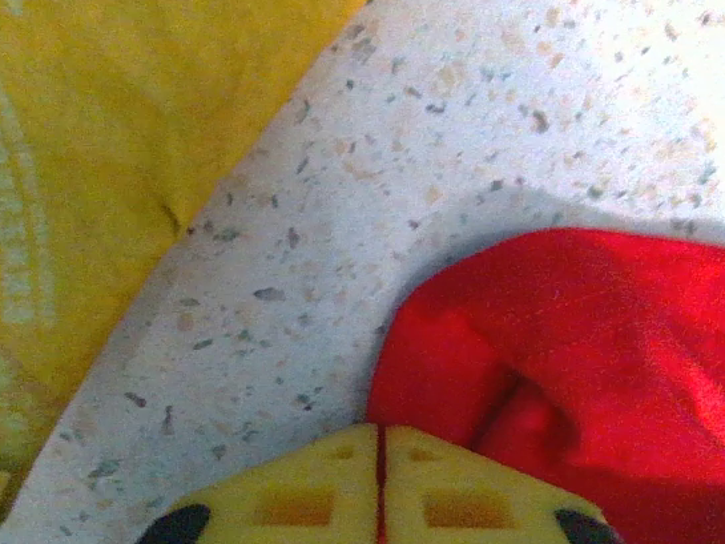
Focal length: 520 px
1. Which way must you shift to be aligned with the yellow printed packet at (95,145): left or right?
Going by the photo, left.
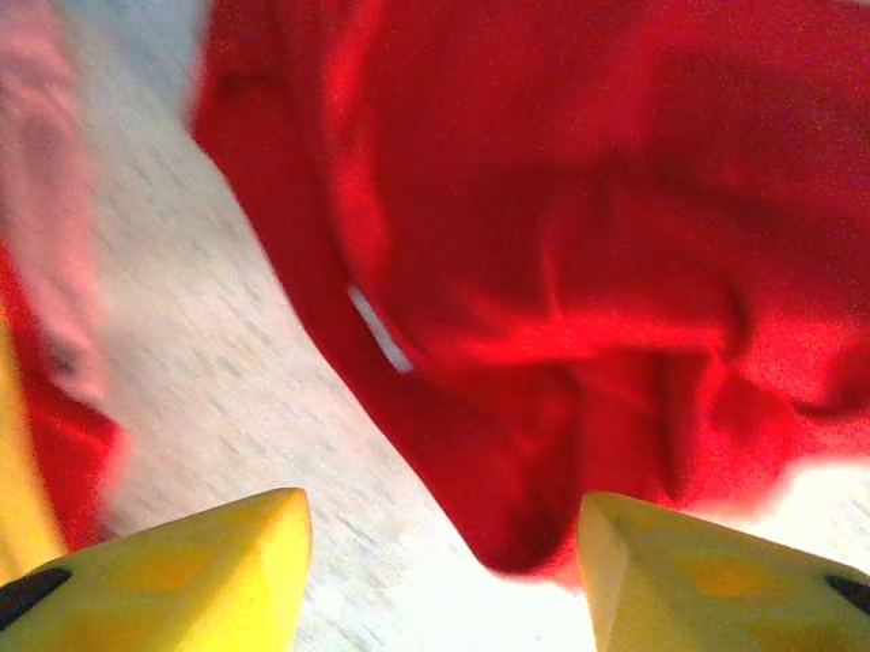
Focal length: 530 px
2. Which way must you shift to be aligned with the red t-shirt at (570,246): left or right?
Going by the photo, right.
